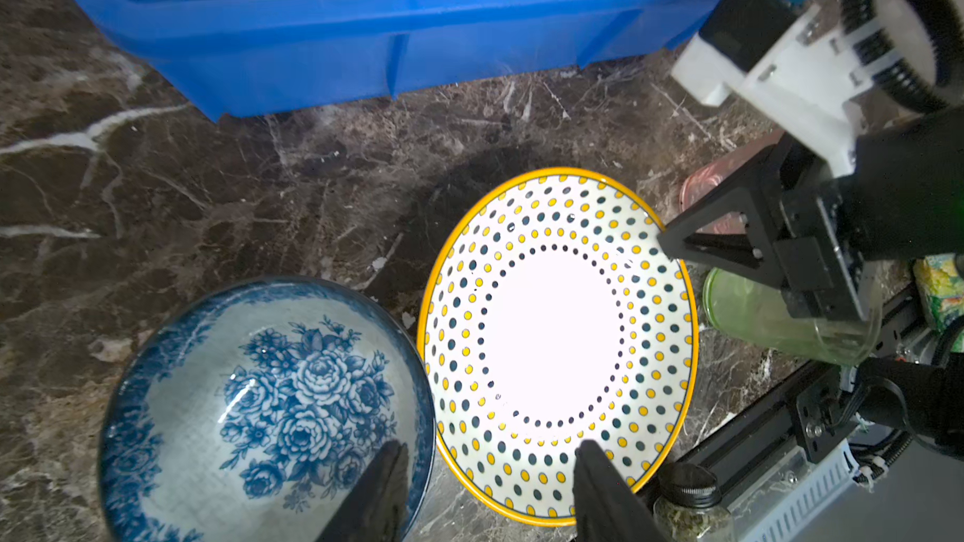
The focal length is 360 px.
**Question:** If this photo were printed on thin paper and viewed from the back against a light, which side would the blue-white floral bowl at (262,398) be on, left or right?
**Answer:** right

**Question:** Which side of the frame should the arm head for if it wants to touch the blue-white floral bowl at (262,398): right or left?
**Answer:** left

